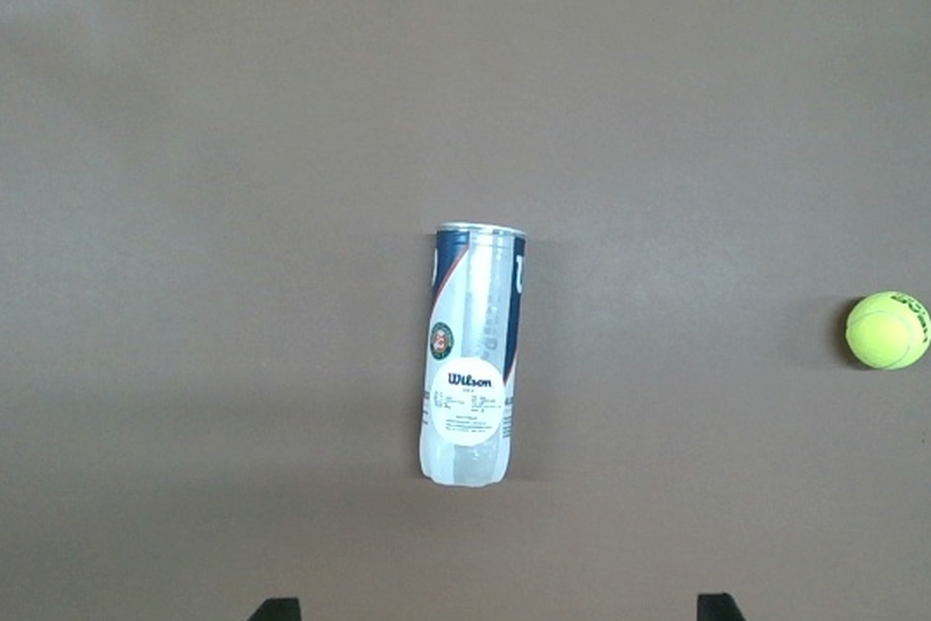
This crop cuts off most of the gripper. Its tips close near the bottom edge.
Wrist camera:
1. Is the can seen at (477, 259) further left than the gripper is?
yes
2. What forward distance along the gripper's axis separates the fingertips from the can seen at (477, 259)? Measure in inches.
15 inches ahead.
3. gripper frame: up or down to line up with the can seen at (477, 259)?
Move up.
